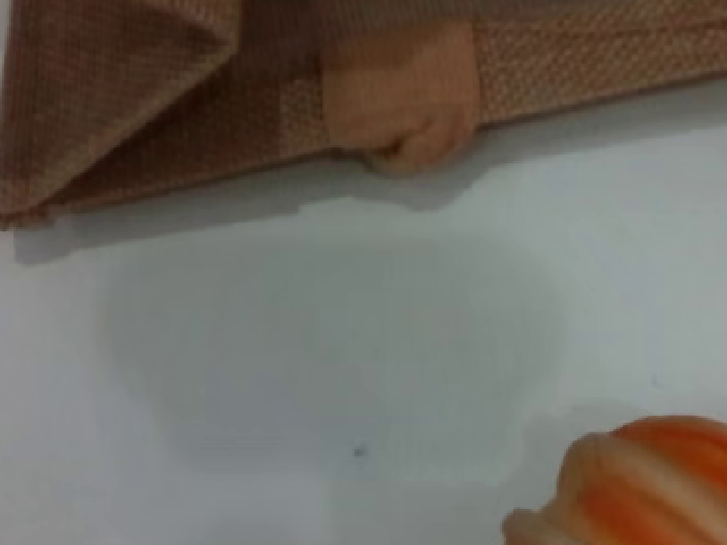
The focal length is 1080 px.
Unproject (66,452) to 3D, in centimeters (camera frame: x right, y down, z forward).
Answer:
(-6.3, 3.8, 22.8)

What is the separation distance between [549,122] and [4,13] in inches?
6.06

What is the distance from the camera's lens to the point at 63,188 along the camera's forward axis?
251 millimetres

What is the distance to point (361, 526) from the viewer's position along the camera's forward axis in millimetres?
213

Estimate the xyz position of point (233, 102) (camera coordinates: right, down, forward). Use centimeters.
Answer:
(-3.1, -4.0, 25.3)

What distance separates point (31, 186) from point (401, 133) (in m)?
0.086

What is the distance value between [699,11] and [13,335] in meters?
0.172

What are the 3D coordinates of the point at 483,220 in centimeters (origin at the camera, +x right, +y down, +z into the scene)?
(2.7, -1.2, 24.7)

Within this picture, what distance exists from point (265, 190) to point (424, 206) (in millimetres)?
39

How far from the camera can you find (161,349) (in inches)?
9.39

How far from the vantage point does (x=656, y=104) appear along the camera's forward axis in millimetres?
259

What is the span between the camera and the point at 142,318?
24.3 centimetres

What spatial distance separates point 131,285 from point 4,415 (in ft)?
0.131

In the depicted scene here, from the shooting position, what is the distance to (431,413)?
22.4 cm

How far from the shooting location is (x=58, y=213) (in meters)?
0.255

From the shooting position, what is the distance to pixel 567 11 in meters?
0.254

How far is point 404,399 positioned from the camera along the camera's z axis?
22.6cm
